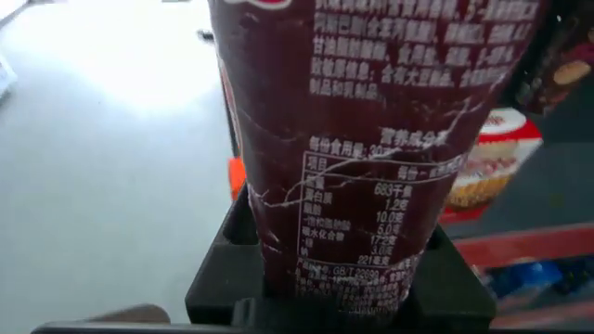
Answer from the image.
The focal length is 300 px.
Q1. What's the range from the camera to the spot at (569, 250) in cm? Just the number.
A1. 44.1

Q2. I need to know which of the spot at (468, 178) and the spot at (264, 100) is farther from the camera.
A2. spot at (468, 178)

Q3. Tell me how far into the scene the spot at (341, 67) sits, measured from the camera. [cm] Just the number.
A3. 4.5

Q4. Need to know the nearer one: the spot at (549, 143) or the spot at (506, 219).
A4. spot at (506, 219)

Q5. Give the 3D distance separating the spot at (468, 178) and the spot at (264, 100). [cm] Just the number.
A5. 34.7

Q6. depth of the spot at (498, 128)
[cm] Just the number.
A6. 30.9

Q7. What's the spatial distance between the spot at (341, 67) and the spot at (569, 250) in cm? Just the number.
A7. 56.5

